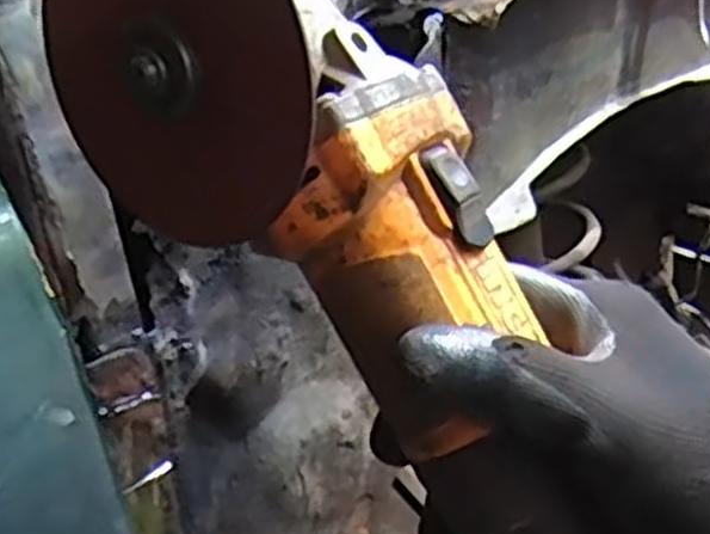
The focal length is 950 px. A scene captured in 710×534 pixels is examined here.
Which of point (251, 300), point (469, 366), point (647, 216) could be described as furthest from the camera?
point (647, 216)

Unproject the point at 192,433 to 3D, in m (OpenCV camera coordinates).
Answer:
(-0.068, 0.071, 0.411)

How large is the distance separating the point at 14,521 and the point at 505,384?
14.0 cm

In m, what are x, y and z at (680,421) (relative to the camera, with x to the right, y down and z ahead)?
(0.096, 0.045, 0.269)

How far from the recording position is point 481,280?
291mm

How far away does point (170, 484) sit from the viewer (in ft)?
1.32

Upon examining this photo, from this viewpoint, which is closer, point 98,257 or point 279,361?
point 98,257

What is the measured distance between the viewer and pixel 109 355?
1.212 feet

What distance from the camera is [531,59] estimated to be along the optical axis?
57.2 centimetres

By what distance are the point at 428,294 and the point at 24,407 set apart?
116 millimetres

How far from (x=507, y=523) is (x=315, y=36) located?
0.16 metres

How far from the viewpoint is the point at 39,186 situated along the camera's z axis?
328 mm

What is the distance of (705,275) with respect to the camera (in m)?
1.22

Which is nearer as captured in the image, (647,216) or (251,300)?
(251,300)

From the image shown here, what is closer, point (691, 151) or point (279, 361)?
point (279, 361)

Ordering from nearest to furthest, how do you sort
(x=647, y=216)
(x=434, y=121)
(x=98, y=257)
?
(x=434, y=121) → (x=98, y=257) → (x=647, y=216)

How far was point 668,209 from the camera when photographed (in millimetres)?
1174

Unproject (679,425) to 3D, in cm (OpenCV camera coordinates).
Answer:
(9.5, 4.7, 26.8)

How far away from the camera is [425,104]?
0.960 feet

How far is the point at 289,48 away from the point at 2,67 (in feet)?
0.37

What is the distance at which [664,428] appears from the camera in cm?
26.5

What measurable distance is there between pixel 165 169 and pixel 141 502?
0.537ft

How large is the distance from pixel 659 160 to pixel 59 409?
0.82 metres
